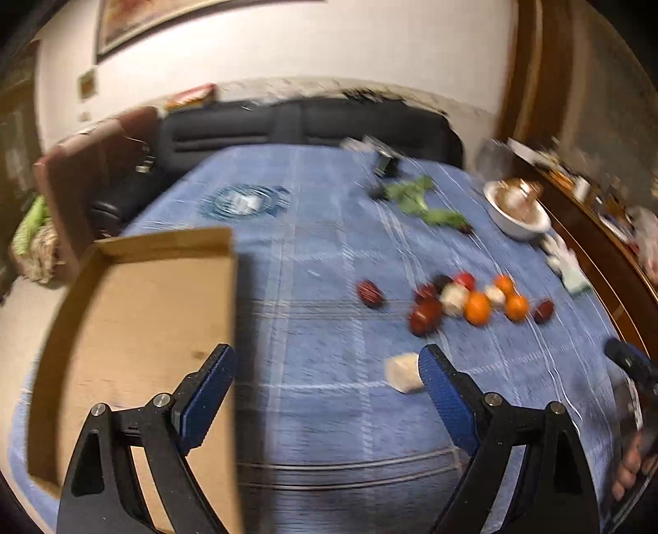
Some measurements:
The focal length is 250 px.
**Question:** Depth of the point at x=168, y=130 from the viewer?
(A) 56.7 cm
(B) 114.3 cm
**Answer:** B

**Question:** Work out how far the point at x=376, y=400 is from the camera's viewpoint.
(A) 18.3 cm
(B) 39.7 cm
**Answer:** A

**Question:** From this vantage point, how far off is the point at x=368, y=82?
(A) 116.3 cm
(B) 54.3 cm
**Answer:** A

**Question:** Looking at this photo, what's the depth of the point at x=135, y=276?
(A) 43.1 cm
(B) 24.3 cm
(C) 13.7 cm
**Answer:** B

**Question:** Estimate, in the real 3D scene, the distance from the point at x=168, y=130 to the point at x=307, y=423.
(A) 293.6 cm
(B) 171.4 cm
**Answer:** B

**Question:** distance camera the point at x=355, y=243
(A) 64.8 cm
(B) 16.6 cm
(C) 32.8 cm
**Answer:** C

